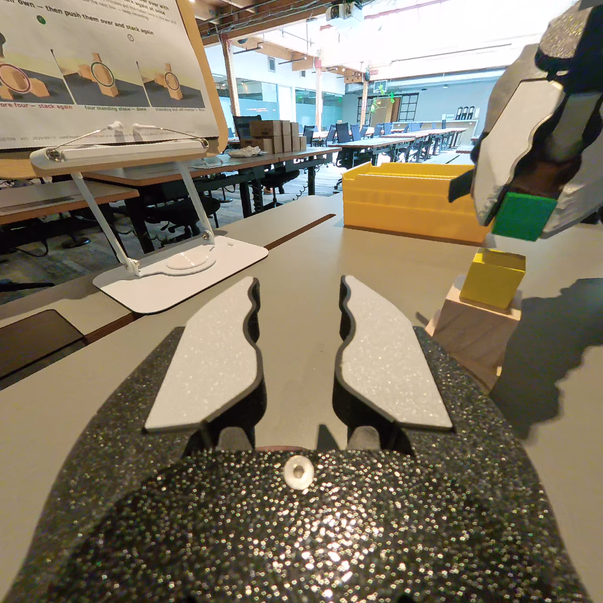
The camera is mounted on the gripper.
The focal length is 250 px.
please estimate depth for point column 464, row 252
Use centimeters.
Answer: 42.6 centimeters
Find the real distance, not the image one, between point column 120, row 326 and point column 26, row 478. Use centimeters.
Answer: 16.7 centimeters
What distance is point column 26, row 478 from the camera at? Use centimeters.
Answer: 15.9 centimeters
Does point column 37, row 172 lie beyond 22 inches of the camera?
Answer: no
